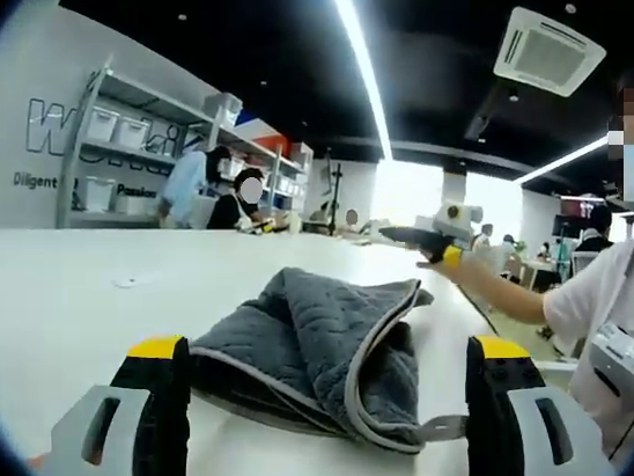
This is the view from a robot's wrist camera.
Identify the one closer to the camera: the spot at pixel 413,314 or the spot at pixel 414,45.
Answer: spot at pixel 413,314
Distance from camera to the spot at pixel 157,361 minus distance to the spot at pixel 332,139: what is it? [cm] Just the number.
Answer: -534
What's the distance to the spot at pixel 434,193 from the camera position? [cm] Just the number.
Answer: 563
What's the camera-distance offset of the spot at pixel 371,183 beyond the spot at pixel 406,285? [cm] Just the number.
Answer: 588
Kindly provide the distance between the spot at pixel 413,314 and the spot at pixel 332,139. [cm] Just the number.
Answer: 557
